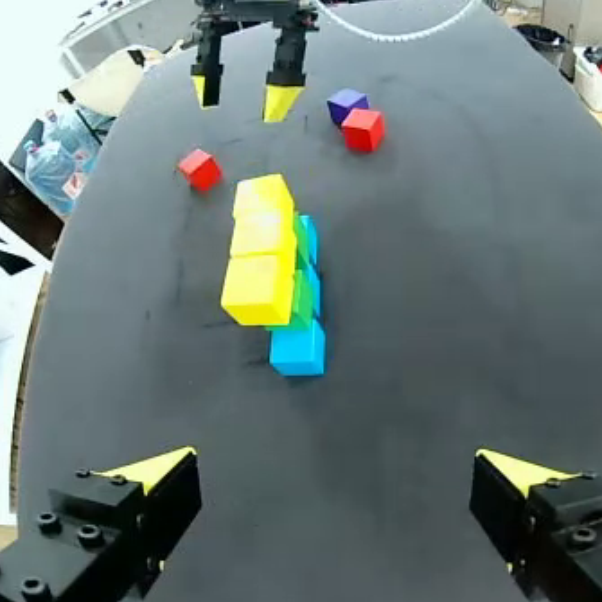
Operator: 0.073 metres: is the yellow cube at <257, 281> wider than that? Reply YES or NO.
Robot: NO
Operator: Which of the blue cube at <299, 349> and the purple cube at <342, 101> is at the front, depth-wise? Answer in a sentence.
Robot: Between the blue cube at <299, 349> and the purple cube at <342, 101>, the one more in the foreground is the blue cube.
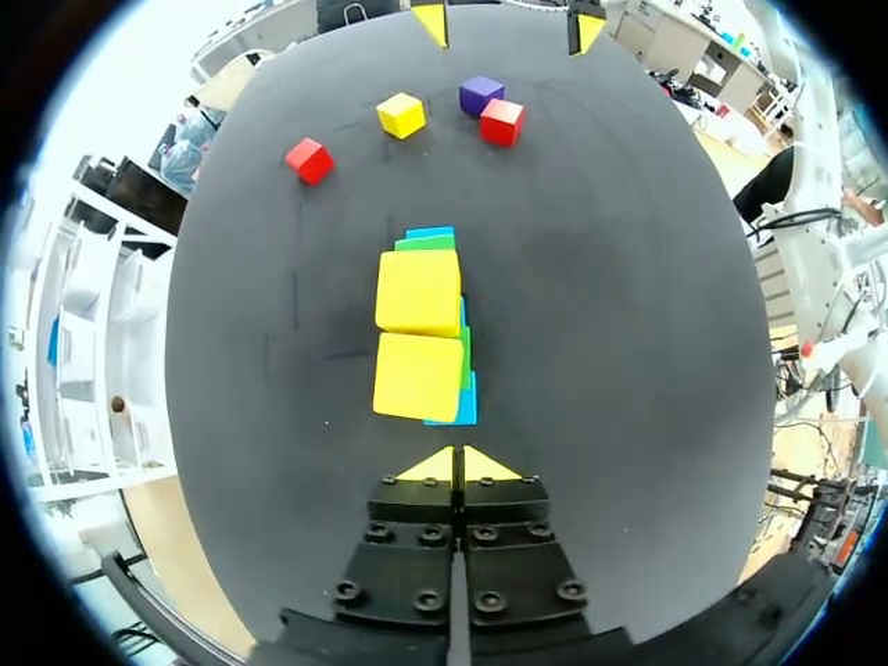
Operator: Which of the yellow cube at <418, 368> and the green cube at <430, 242> is at the front, depth-wise? Answer in a sentence.
Robot: Between the yellow cube at <418, 368> and the green cube at <430, 242>, the one more in the foreground is the yellow cube.
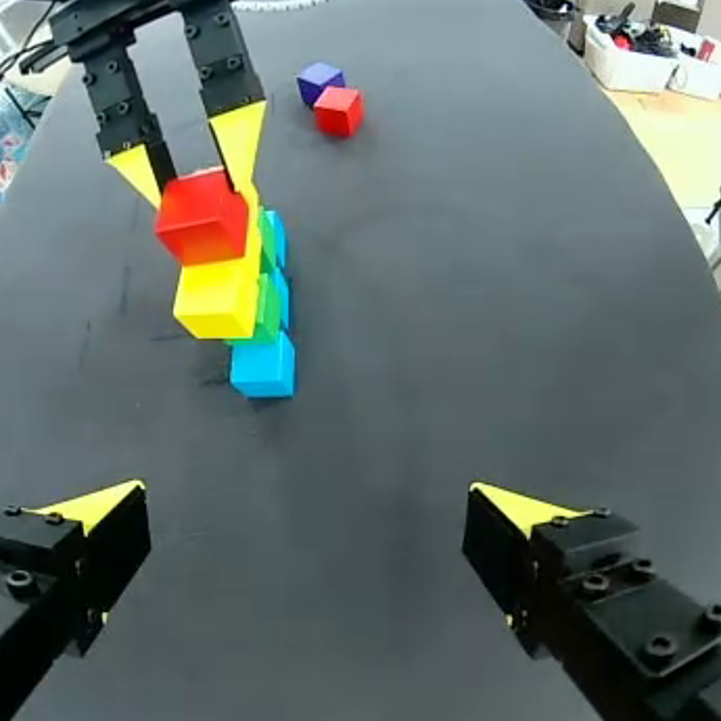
Operator: Which of the blue cube at <264, 366> and the yellow cube at <216, 293> is at the front, depth-wise? Answer in a sentence.
Robot: Between the blue cube at <264, 366> and the yellow cube at <216, 293>, the one more in the foreground is the yellow cube.
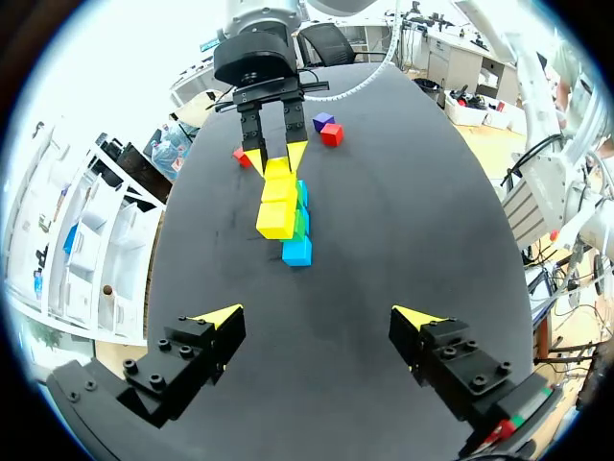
Operator: Which of the purple cube at <322, 117> and the blue cube at <297, 252> is at the front, depth-wise? Answer in a sentence.
Robot: Between the purple cube at <322, 117> and the blue cube at <297, 252>, the one more in the foreground is the blue cube.
